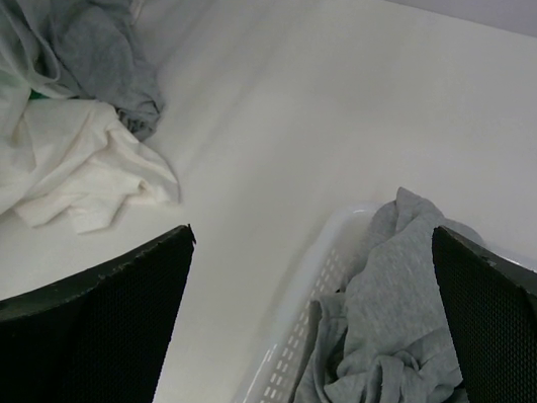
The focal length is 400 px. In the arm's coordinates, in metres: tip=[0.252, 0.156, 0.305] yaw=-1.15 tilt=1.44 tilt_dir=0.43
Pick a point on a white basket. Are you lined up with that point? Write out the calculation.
White basket: pixel (262, 397)
Spot straight below the gripper: (323, 332)
Error right in the picture ≈ -0.046 m
Error up in the picture ≈ -0.044 m
Picture right, in the arm's axes = (cos(yaw), sin(yaw)) = (cos(-1.15), sin(-1.15)) = (0.408, -0.913)
Picture up, in the arm's axes = (-sin(yaw), cos(yaw)) = (0.913, 0.408)
Move = error right · picture right + error up · picture up = -0.046 · (0.408, -0.913) + (-0.044) · (0.913, 0.408) = (-0.059, 0.024) m
Target = tip + move = (0.252, 0.156) + (-0.059, 0.024) = (0.193, 0.180) m
Distance to move = √((-0.059)² + 0.024²) = 0.064 m
Lined up (within 0.02 m)? 0.064 ≥ 0.02, so no
